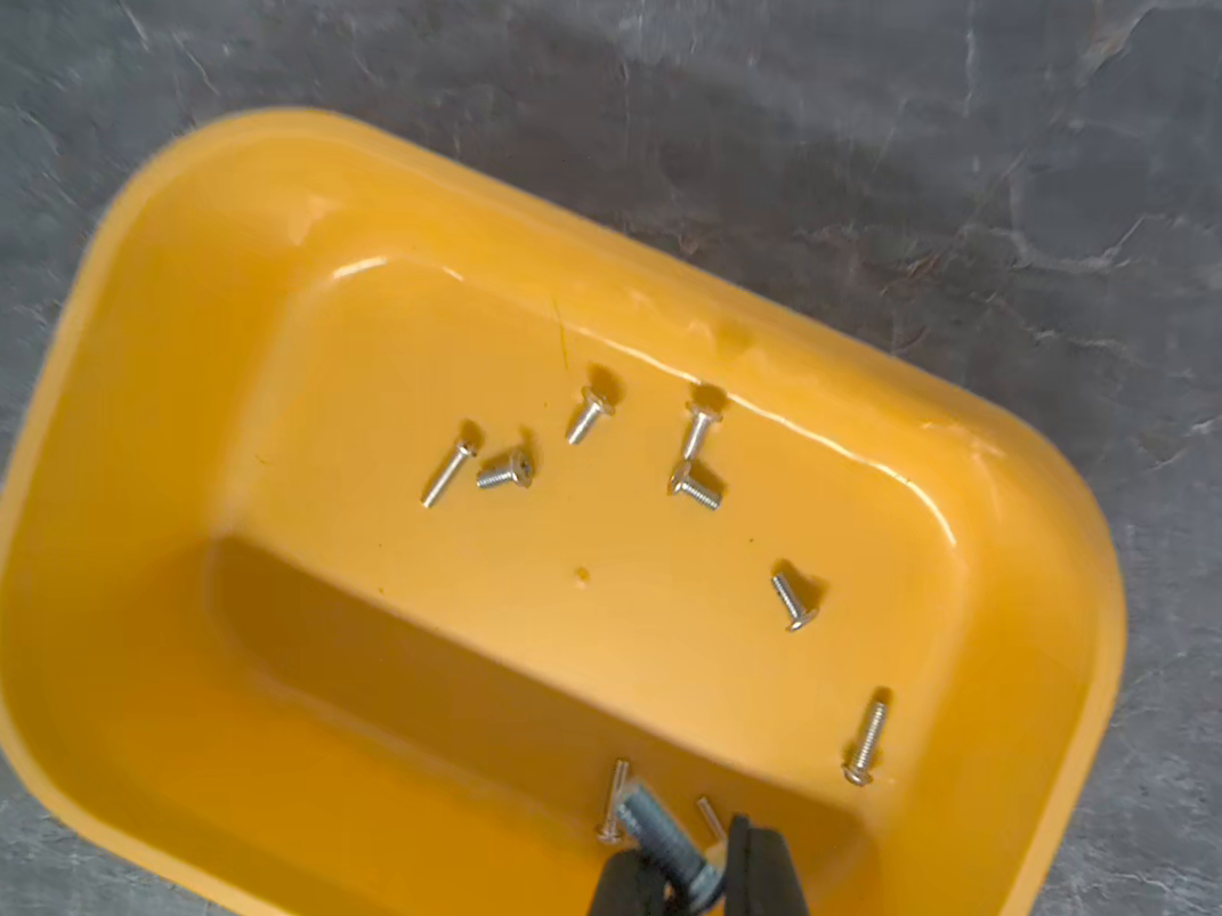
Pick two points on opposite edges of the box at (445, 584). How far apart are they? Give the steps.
Real span: about 24.8 cm
Opposite edges: (32, 401), (1055, 854)
Apparent span = sqrt((1055 - 32)^2 + (854 - 401)^2) = 1119 px
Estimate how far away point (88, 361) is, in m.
0.177
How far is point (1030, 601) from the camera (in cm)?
19.3
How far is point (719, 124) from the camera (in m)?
0.230
